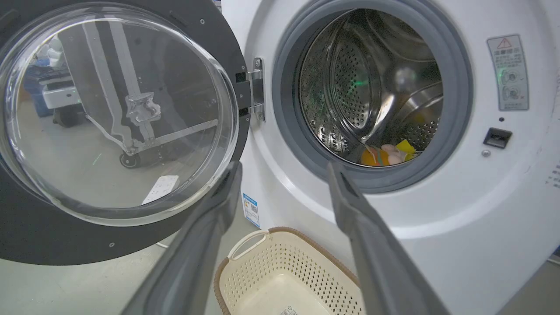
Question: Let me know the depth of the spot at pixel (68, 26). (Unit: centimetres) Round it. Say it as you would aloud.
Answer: Twenty-seven centimetres.

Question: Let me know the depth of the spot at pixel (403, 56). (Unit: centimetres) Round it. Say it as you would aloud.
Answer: Fifty-nine centimetres.

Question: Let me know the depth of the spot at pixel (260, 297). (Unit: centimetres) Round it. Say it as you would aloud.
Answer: Fifty-five centimetres.

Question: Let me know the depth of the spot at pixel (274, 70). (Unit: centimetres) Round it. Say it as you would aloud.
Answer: Forty-four centimetres.

